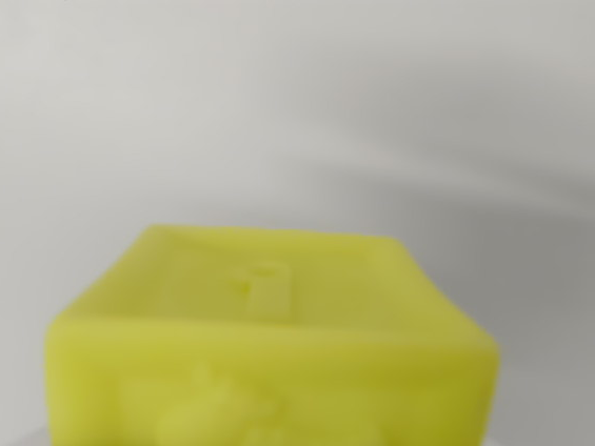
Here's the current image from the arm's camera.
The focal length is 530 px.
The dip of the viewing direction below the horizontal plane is 77 deg.
